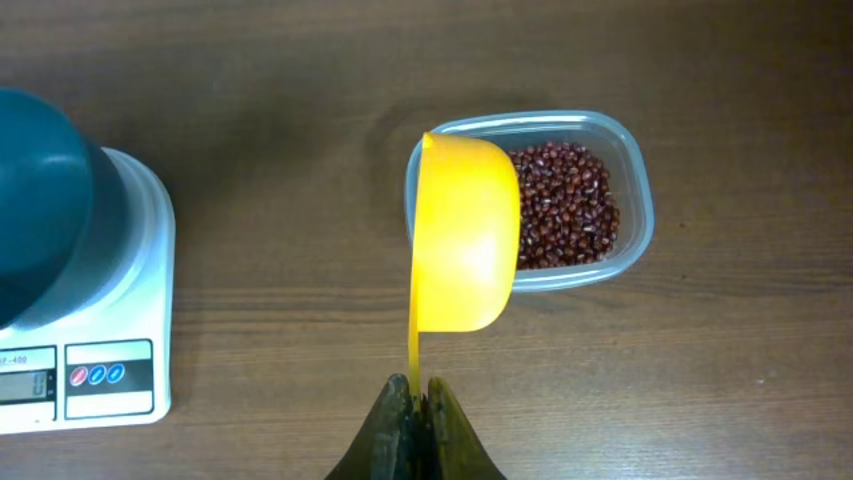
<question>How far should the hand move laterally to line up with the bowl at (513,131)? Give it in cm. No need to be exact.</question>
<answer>6 cm to the right, roughly.</answer>
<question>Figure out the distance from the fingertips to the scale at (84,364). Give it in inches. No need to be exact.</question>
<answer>Approximately 14 in.</answer>
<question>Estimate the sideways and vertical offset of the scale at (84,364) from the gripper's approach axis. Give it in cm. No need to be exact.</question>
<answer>Move 26 cm to the left and 15 cm down.</answer>
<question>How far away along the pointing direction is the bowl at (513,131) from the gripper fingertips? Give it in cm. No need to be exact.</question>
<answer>Approximately 24 cm.</answer>
